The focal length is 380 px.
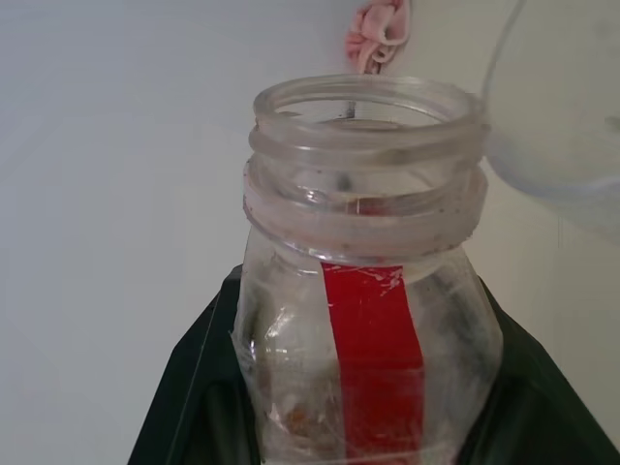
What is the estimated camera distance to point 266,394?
0.206 ft

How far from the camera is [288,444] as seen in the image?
0.210ft

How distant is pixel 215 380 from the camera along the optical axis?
2.37 inches

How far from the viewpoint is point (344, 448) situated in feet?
0.208

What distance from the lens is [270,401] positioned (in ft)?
0.206

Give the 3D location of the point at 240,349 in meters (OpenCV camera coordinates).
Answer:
(-0.012, 0.019, 0.064)

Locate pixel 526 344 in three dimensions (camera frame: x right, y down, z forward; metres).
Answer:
(0.040, 0.020, 0.069)

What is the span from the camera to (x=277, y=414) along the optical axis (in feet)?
0.207

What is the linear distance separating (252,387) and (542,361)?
51 mm

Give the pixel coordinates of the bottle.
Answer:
(364, 291)

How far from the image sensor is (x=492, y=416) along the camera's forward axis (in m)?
0.065

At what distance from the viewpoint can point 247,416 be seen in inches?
2.50
